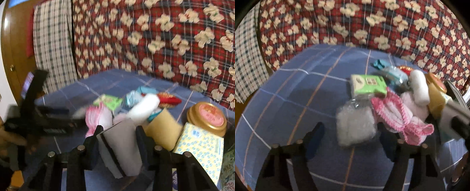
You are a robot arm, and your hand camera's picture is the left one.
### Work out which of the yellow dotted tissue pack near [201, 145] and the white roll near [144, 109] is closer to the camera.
The yellow dotted tissue pack.

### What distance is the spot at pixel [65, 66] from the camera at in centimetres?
Around 84.9 cm.

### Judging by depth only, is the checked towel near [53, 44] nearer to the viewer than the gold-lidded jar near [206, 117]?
No.

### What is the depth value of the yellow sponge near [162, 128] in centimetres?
Around 13.9 cm.

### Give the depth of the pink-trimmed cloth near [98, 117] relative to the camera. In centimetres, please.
Around 19.6 cm.

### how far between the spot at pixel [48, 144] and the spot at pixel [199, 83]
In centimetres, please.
Around 52.2 cm.

